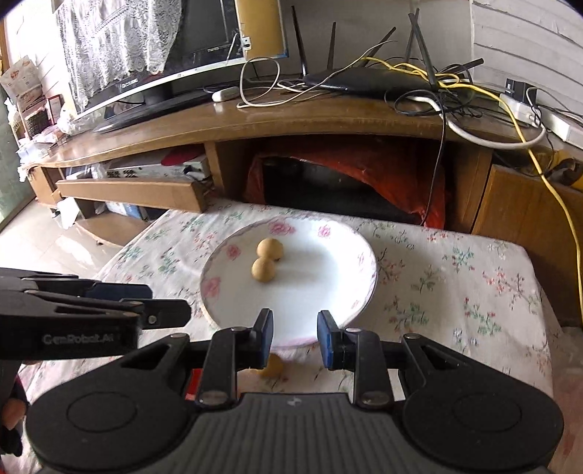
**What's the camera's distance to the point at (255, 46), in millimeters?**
460 mm

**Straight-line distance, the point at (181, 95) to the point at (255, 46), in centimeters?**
34.6 cm

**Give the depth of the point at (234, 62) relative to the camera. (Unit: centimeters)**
49.5 cm

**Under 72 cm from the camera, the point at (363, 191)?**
yes

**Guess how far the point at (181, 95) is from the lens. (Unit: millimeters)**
693 mm

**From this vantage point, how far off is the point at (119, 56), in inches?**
21.3 in

